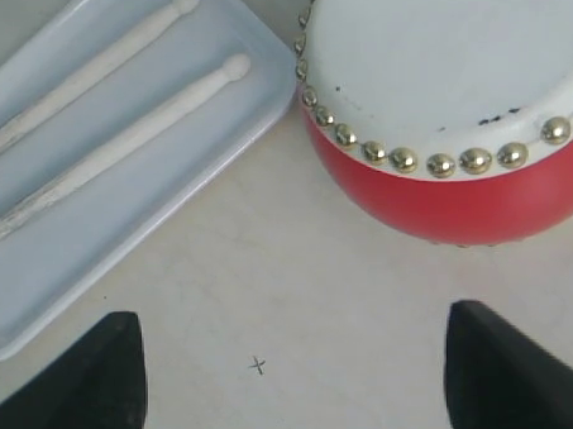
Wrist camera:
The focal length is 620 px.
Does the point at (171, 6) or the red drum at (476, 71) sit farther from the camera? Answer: the point at (171, 6)
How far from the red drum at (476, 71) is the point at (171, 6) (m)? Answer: 0.255 m
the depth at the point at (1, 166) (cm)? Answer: 42.2 cm
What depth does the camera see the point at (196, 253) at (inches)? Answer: 13.7 in
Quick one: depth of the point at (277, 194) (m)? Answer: 0.341 m
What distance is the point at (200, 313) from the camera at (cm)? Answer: 33.5 cm
